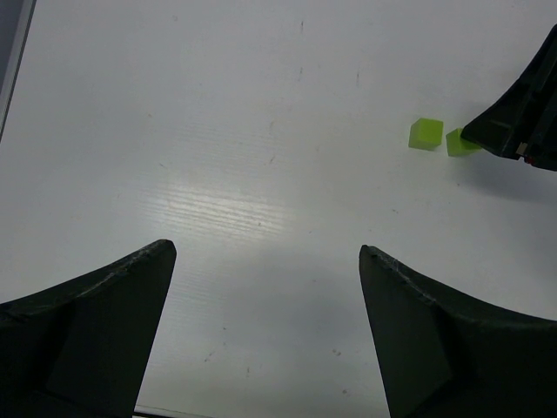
whats the distance gripper tips -> the small green cube located at (426, 132)
Answer in cm. A rough figure will do.
28 cm

